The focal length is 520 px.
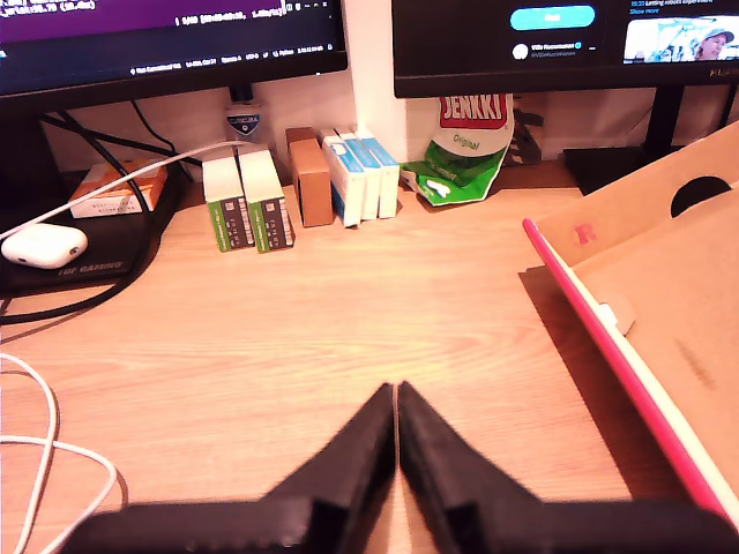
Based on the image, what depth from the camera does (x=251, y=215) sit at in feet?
1.445

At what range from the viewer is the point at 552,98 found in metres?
0.575

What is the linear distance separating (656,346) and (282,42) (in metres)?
0.397

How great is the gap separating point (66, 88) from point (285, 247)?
213 millimetres

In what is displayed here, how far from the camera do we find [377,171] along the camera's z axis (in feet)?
1.568

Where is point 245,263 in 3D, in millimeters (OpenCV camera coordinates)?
(-118, -21, 448)

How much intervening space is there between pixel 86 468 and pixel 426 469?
0.257m

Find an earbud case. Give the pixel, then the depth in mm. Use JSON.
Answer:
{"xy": [44, 245], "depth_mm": 433}

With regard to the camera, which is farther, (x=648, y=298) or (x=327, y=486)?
(x=648, y=298)

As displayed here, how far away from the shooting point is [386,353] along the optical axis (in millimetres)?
338

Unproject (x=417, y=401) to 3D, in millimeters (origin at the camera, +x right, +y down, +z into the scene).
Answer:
(8, 26, 118)

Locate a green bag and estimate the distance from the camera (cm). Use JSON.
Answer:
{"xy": [462, 149], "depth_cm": 54.9}

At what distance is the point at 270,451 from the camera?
278mm

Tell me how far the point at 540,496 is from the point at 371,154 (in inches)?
14.13

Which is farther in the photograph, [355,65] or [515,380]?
[355,65]

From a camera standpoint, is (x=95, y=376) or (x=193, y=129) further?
(x=193, y=129)

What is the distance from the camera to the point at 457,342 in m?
0.343

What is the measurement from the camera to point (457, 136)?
0.545 m

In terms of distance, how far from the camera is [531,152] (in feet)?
1.984
